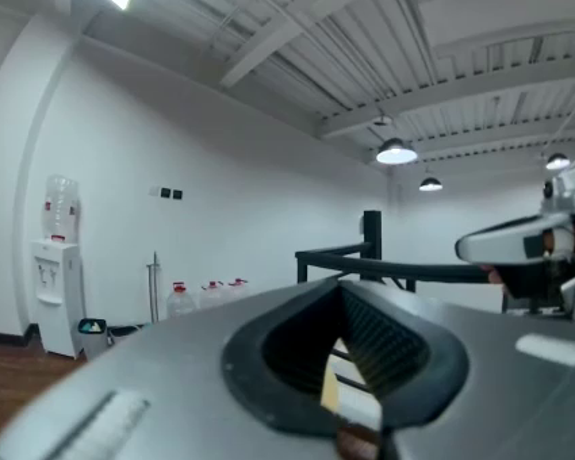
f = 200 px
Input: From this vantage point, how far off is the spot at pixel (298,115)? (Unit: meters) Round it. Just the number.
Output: 2.84
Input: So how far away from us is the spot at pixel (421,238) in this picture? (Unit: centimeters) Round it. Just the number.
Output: 535
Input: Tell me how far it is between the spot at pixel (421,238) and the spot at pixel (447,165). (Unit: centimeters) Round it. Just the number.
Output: 239
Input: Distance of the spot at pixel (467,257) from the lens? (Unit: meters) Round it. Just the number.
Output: 0.17
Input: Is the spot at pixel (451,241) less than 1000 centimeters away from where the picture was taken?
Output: yes
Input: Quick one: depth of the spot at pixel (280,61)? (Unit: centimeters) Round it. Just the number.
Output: 181
